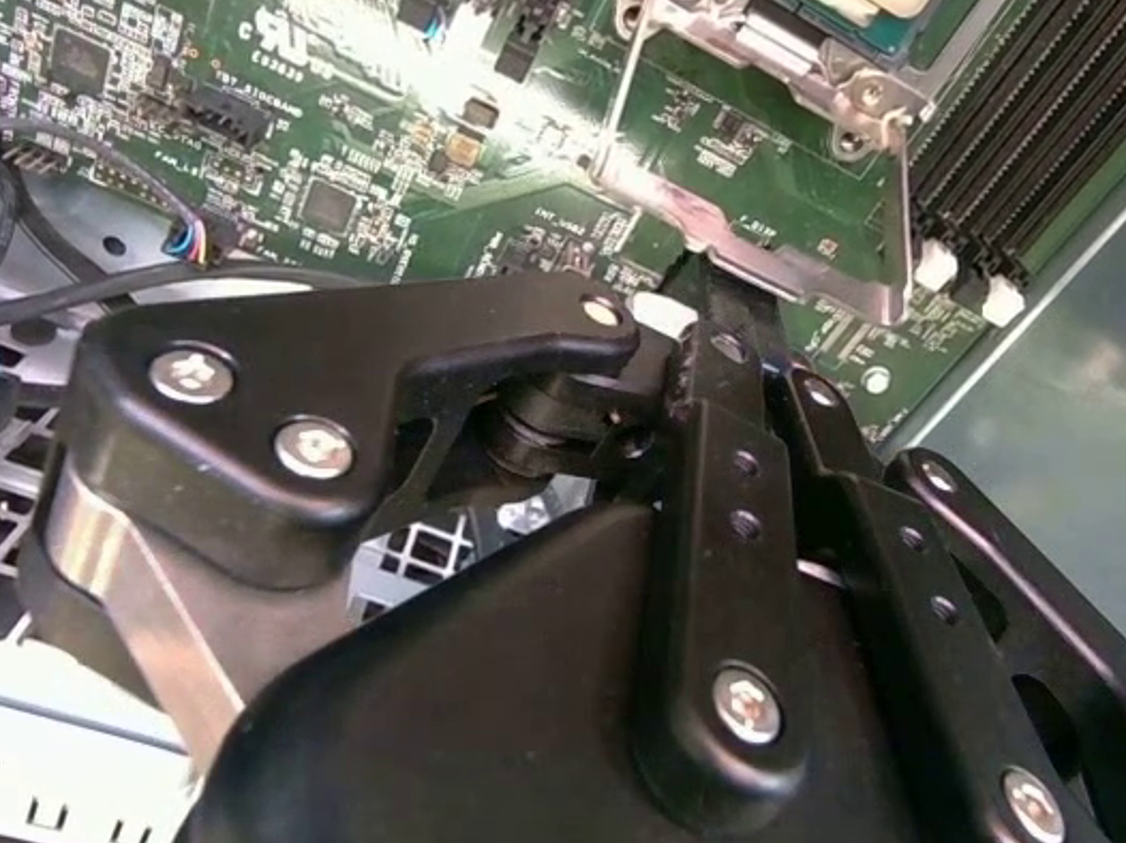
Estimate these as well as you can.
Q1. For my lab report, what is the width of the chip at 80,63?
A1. Looks like 1.2 cm.

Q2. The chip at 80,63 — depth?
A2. Looks like 18.3 cm.

